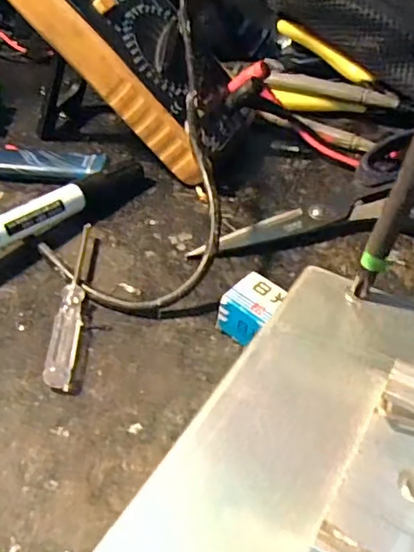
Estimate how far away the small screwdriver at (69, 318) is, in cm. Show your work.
Edges: (87, 224), (55, 390)
Real size across the line of sight ≈ 7.5 cm
Size in pixels = √((87 − 55)² + (390 − 224)²) = 169 px
Focal length ≈ 550 px
Depth = focal length × real size / size in pixels = 550 × 7.5 / 169 = 24.4 cm
